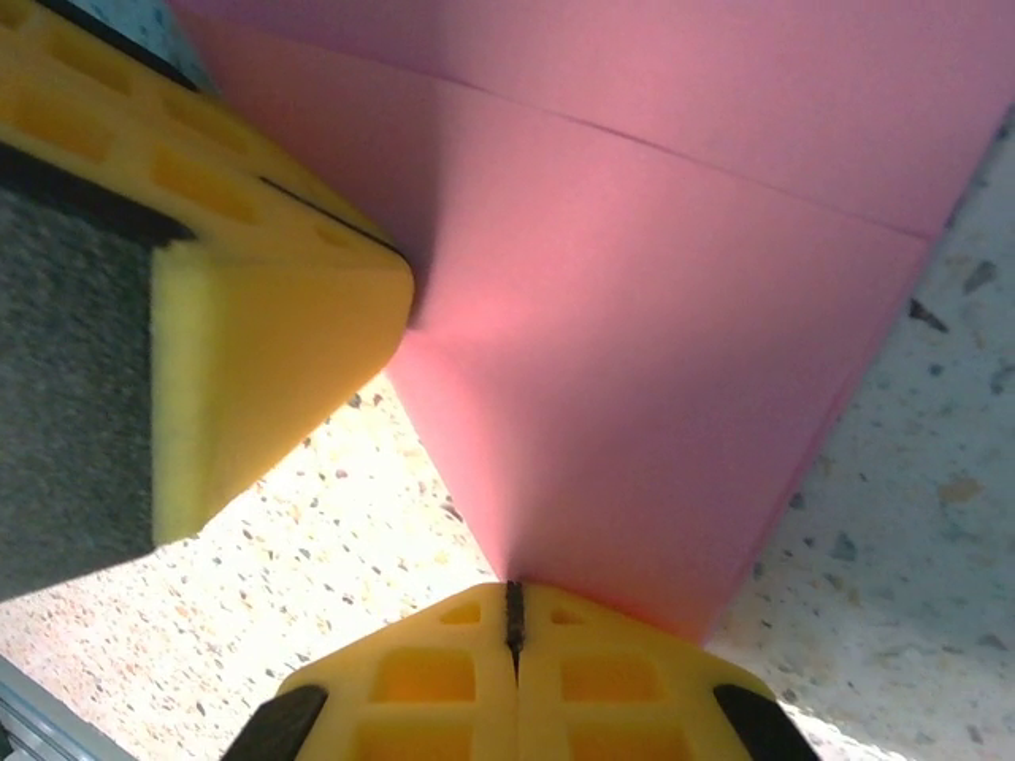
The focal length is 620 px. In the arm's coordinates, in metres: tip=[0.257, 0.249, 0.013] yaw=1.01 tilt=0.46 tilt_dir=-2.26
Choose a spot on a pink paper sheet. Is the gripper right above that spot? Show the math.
Pink paper sheet: at (646, 332)
Where the gripper would land: (536, 590)
Error right in the image ≈ 0.015 m
Error up in the image ≈ 0.046 m
Image right, in the arm's axes = (cos(yaw), sin(yaw)) = (cos(1.01), sin(1.01)) = (0.532, 0.847)
Image up, in the arm's axes = (-sin(yaw), cos(yaw)) = (-0.847, 0.532)
Move = error right × image right + error up × image up = 0.015 × (0.532, 0.847) + 0.046 × (-0.847, 0.532) = (-0.031, 0.037) m
Target = tip + move = (0.257, 0.249) + (-0.031, 0.037) = (0.226, 0.286) m
Length of the move = √((-0.031)² + 0.037²) = 0.048 m
Lined up (within 0.02 m)? 0.048 ≥ 0.02, so no
